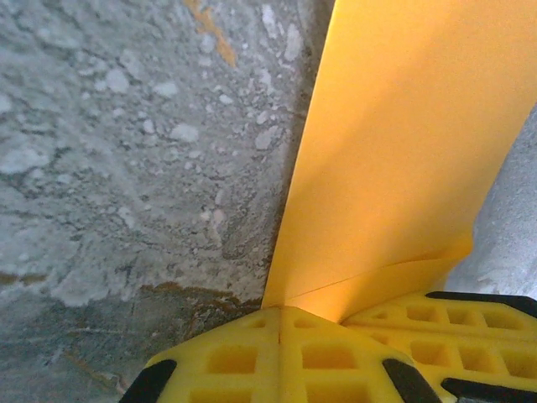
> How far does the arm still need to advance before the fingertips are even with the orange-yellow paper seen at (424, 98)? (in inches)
0.5
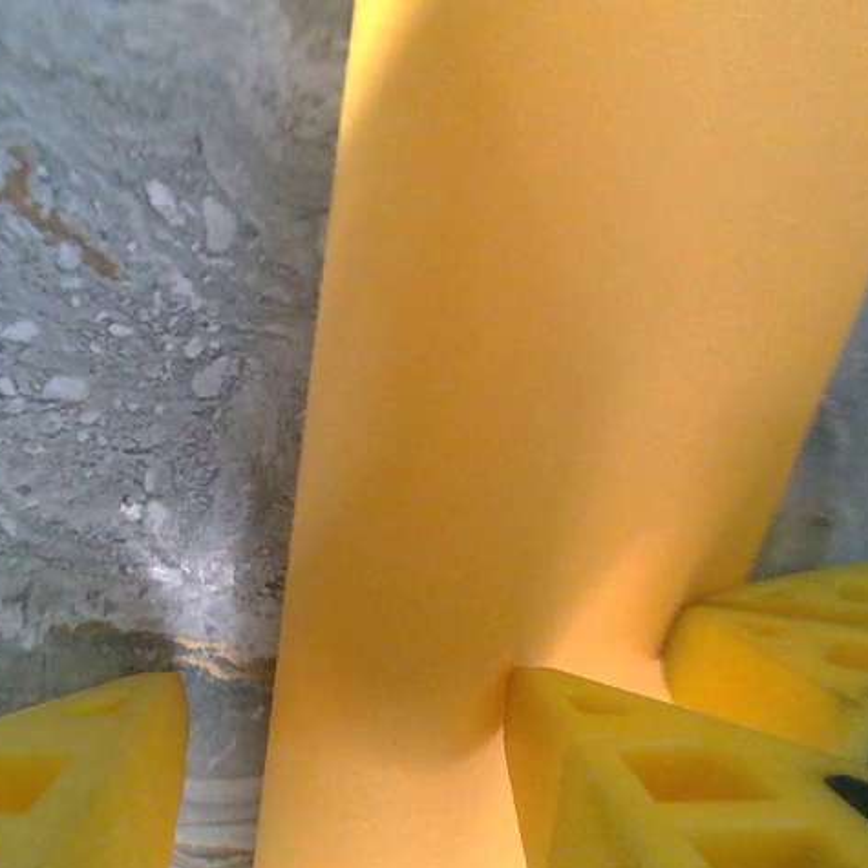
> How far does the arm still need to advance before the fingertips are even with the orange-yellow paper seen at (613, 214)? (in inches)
0.7
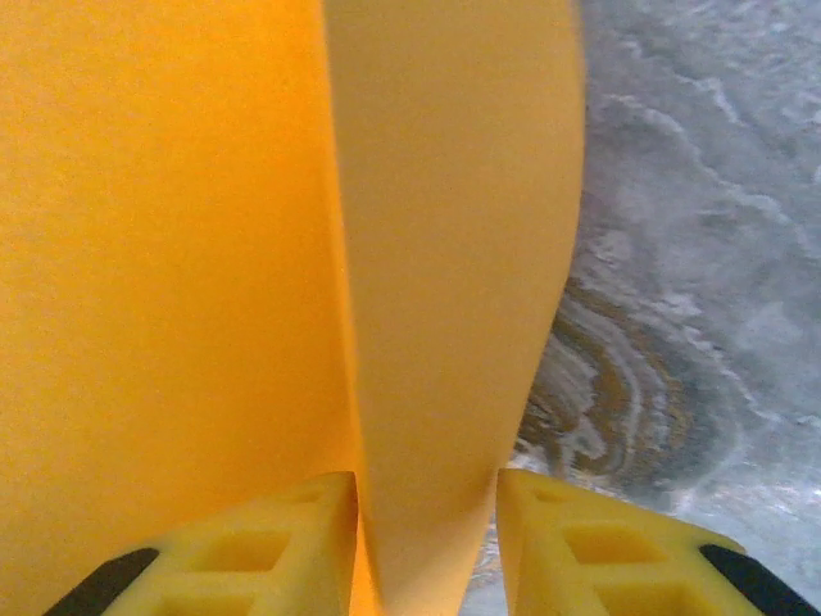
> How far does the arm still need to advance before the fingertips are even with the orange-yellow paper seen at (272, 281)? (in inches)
1.2
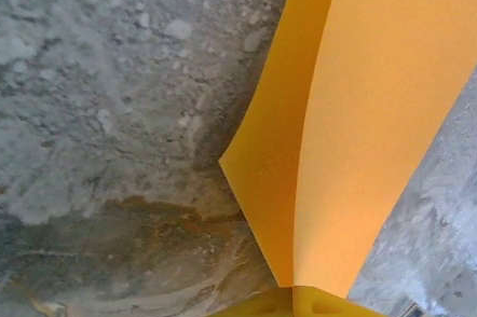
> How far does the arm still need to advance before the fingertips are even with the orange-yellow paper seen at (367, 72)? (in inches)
1.3
